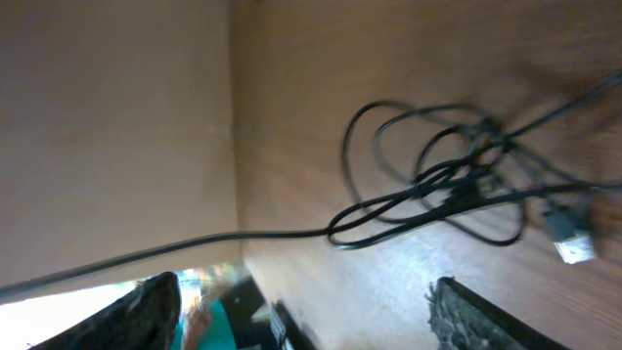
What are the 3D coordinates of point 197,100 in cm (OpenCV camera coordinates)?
(-30.4, -20.0, 84.4)

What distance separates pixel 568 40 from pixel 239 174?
0.778 m

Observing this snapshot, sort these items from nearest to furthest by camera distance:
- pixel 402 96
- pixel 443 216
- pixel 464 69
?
pixel 464 69 → pixel 443 216 → pixel 402 96

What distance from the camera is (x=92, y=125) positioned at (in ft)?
2.497

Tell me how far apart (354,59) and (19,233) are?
885 mm

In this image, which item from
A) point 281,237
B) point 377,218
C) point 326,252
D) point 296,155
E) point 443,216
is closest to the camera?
point 443,216

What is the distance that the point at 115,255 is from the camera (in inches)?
33.03

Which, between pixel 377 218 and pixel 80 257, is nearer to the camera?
pixel 377 218

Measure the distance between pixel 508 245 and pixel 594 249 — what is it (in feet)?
0.149

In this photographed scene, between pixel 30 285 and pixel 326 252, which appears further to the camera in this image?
pixel 30 285

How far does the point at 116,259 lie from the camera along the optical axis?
843mm

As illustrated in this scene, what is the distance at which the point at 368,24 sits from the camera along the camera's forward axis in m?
0.306

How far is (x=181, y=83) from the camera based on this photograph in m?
0.821

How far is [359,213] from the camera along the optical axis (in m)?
0.353

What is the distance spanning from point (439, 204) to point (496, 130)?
72 millimetres

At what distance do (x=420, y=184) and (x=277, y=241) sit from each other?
1.364 ft

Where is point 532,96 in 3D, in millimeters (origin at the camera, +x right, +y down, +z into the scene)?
(127, -45, 180)

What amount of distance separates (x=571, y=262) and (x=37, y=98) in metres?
0.959

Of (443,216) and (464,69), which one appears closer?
(464,69)

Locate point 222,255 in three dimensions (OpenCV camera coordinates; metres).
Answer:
(-0.269, 0.246, 0.965)

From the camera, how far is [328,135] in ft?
1.313

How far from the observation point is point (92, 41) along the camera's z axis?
0.727 m

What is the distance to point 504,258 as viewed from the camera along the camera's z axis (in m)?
0.206
